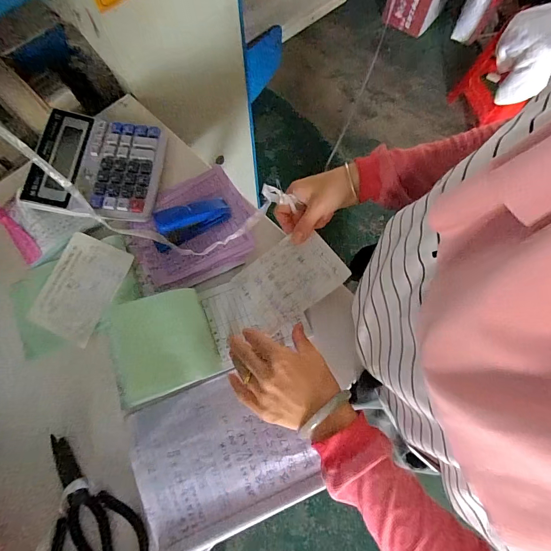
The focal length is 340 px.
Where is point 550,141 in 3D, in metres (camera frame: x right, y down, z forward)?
(0.113, -0.055, 0.138)

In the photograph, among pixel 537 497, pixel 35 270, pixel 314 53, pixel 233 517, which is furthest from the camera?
pixel 314 53

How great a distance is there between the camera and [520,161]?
149 millimetres

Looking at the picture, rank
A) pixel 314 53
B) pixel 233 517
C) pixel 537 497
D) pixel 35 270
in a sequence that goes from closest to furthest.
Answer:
pixel 537 497, pixel 233 517, pixel 35 270, pixel 314 53

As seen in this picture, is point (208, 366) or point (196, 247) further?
point (196, 247)

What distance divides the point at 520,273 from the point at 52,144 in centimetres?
55.3

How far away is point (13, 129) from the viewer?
0.500m

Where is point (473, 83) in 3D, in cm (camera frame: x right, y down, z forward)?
(96.6, -93.6, 163.3)

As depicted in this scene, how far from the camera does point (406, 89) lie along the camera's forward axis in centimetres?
165.5

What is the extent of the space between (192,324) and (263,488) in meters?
0.199

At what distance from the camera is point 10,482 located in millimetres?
370

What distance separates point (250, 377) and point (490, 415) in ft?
0.776

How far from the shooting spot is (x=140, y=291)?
1.426 ft

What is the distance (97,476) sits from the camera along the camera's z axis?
1.230ft

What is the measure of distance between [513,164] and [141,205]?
1.370ft

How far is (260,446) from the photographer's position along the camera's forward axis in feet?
1.261

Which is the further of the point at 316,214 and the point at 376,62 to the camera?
the point at 376,62

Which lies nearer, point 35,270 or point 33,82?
point 35,270

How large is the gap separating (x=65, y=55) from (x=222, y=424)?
0.601 meters

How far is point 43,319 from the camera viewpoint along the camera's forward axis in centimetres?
42.9

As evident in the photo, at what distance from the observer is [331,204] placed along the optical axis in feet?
1.365

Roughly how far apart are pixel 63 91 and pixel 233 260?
1.314ft

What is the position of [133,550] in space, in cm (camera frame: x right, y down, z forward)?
(-14.9, 29.0, 35.3)
